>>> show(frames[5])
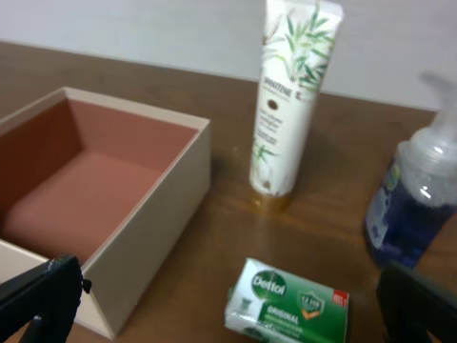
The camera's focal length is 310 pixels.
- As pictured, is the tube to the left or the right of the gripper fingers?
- Right
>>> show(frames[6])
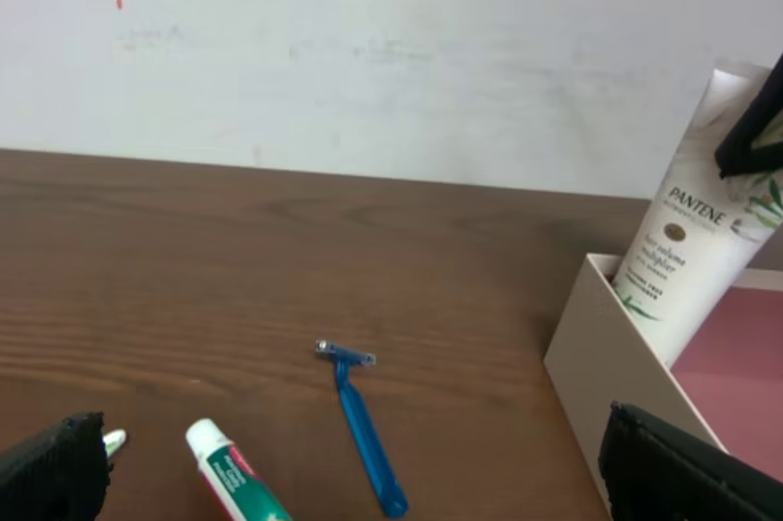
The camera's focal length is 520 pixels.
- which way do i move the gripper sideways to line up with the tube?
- Left
